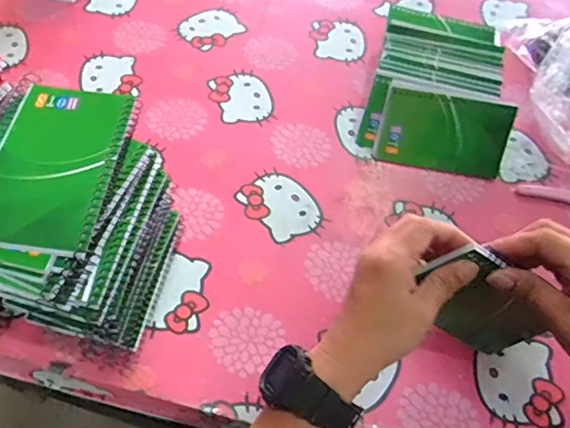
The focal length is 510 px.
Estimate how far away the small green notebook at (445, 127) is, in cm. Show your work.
Opposite edges: (381, 121), (507, 142)
Physical size ≈ 13.9 cm
Size in pixels = sqrt((507 - 381)^2 + (142 - 121)^2) = 128 px
Depth = focal length * physical size / size in pixels = 510 * 13.9 / 128 = 55.4 cm
